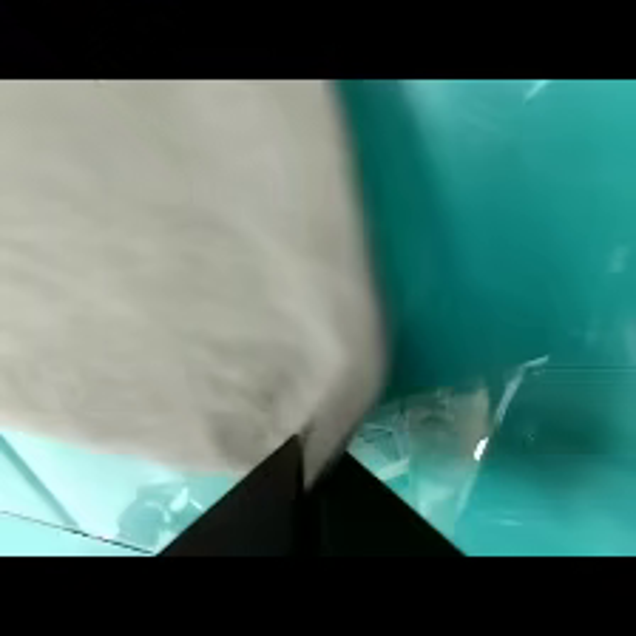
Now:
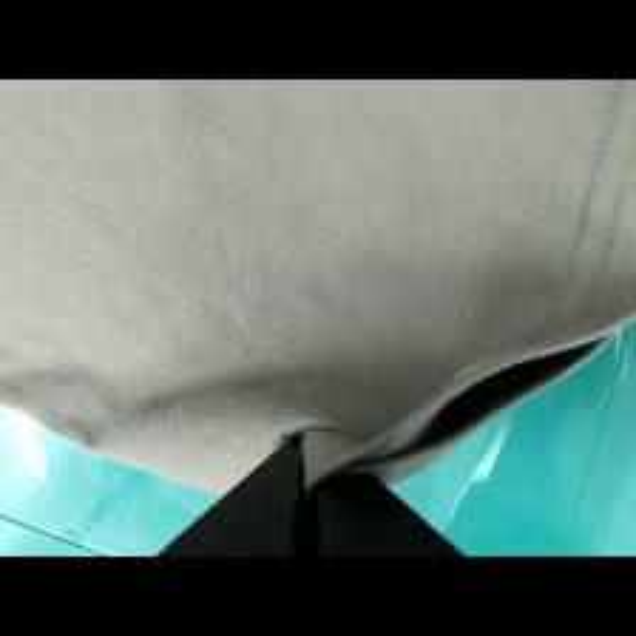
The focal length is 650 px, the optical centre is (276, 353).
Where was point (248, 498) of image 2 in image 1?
on the gripper
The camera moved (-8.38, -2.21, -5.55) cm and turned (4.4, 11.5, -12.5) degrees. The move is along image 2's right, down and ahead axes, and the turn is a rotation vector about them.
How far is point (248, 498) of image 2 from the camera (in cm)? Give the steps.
In image 1: it moves with the camera, so can't triangulate
Estimated depth ≈ 15.1 cm
